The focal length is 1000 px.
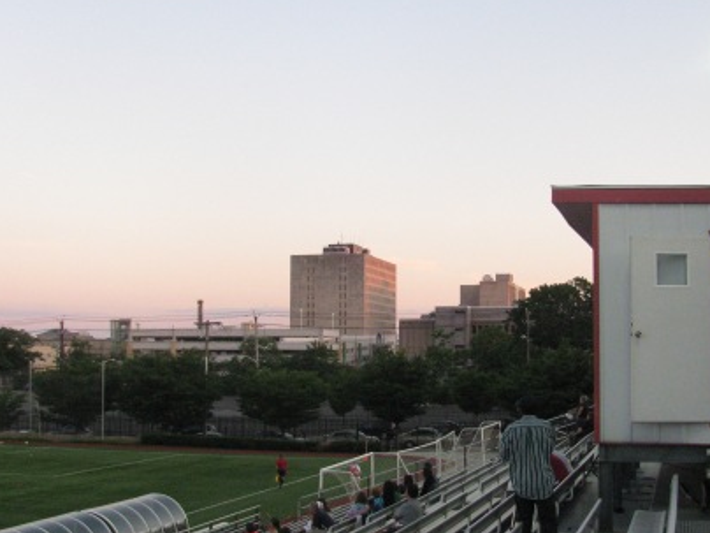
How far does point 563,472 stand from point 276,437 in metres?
56.8

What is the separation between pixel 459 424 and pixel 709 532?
5815 cm

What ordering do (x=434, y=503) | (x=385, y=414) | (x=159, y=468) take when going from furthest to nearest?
(x=385, y=414), (x=159, y=468), (x=434, y=503)

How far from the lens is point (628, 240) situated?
1152cm

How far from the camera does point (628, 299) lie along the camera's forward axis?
11485 millimetres

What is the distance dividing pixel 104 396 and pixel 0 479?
3160 cm

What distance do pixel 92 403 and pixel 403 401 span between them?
2651cm

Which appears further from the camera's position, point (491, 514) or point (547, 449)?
point (491, 514)

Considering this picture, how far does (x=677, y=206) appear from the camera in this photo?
11.5 m

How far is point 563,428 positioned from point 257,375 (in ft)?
154

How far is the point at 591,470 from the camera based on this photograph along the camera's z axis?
16.8 meters

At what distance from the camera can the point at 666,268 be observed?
11.3 m

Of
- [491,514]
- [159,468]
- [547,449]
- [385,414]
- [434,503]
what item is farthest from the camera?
[385,414]

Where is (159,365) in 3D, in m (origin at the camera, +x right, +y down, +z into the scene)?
(-13.61, 6.85, 69.45)

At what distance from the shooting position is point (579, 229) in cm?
1323

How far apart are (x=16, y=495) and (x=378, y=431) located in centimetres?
3072

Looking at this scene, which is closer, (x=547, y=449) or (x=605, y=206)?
(x=547, y=449)

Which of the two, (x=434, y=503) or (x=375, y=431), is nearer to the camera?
(x=434, y=503)

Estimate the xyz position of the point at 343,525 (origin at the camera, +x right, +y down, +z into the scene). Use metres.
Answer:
(-0.20, 4.50, 17.19)

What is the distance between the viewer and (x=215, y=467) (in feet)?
164

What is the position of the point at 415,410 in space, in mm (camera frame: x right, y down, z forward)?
(3929, 9337, 64166)

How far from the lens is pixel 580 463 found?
14.1 metres

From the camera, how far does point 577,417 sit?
20.6 meters
